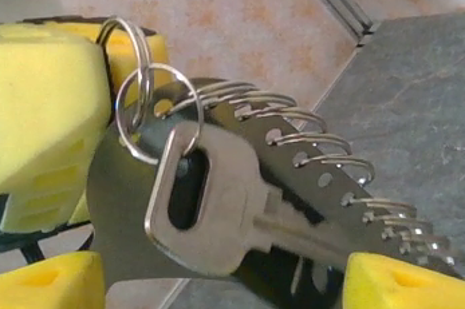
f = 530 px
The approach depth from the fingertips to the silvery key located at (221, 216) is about 2.0 cm.
